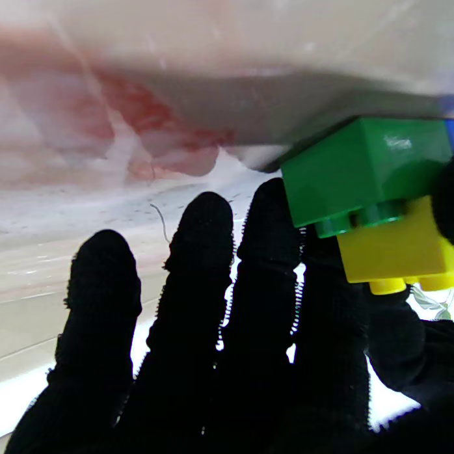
The separate green brick at x=372, y=164 lands on which side, left or right, if the image is flipped top-to-bottom?
Answer: right
If the separate green brick at x=372, y=164 were pushed to the right in the image, would it end up nearer the photo's centre?
Answer: no
